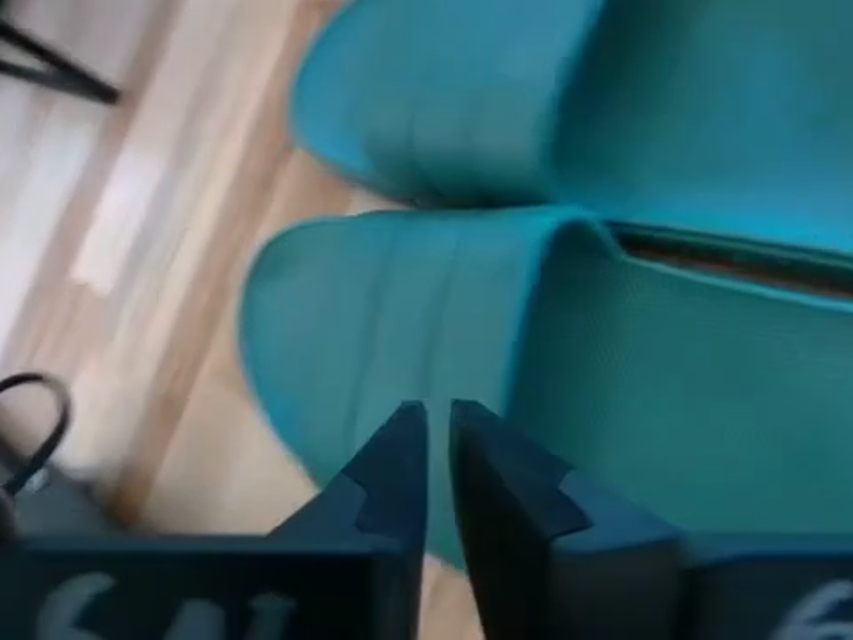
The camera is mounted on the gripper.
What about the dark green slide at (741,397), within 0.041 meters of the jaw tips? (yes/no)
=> no
